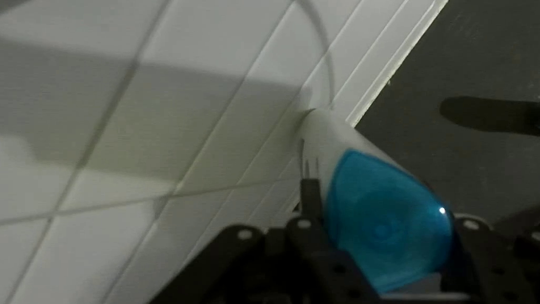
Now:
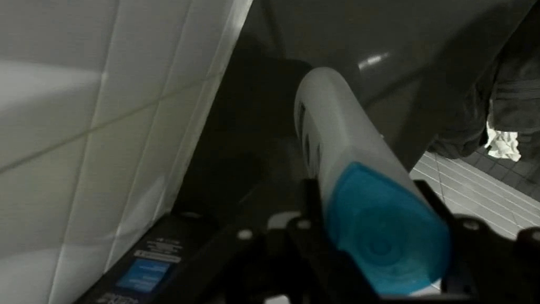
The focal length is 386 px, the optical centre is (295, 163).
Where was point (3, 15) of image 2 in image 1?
[244, 101]
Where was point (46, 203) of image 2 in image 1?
[190, 232]
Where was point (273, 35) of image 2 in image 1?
hidden
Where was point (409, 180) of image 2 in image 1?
moved
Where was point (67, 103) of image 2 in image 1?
[237, 163]
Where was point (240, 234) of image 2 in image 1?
on the gripper
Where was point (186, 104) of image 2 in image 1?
[287, 192]
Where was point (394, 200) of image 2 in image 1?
moved
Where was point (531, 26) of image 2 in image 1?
out of view
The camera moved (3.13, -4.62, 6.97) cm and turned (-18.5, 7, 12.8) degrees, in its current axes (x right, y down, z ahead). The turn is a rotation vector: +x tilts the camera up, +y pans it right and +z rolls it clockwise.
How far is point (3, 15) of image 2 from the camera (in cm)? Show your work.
Same point in image 1: (244, 101)
Lens distortion: small
With the camera's turn undone = (244, 101) rotated by (18.5, -7, -12.8) degrees = (157, -21)
Parallax in x = 157 - 3 = 154 px
Pixels from centre = 157 - 295 = -138 px
Depth = (focal length · move right - pixels from centre · move ahead) / parallax = (386 · 3.13 - (-138) · 6.97) / 154 = (1208.18 - (-961.86)) / 154 = 2170.04 / 154 = 14.1 cm
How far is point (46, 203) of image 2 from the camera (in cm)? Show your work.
Same point in image 1: (190, 232)
Lens distortion: small
With the camera's turn undone = (190, 232) rotated by (18.5, -7, -12.8) degrees = (144, 135)
Parallax in x = 144 - 46 = 98 px
Pixels from centre = 144 - 295 = -151 px
Depth = (focal length · move right - pixels from centre · move ahead) / parallax = (386 · 3.13 - (-151) · 6.97) / 98 = (1208.18 - (-1052.47)) / 98 = 2260.65 / 98 = 23.1 cm
